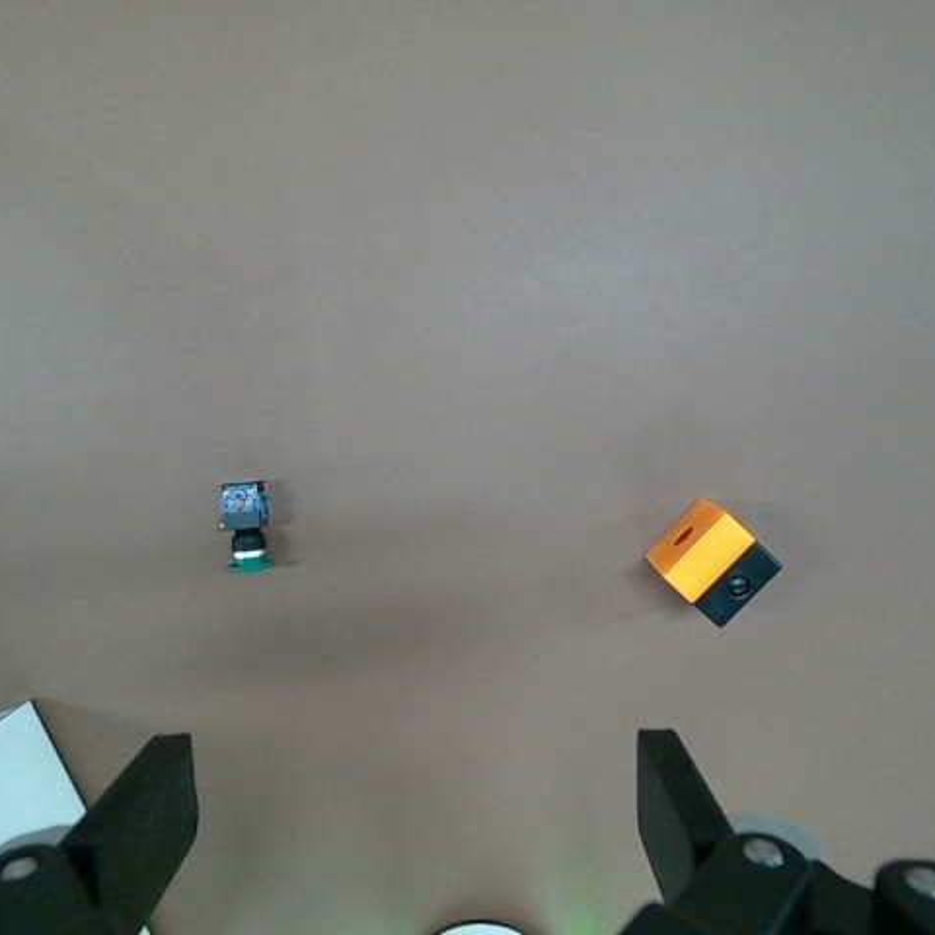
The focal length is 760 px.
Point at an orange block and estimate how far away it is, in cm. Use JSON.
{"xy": [706, 540], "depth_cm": 59.0}
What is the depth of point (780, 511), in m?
0.660
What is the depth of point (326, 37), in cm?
62.3
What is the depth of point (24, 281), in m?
0.657
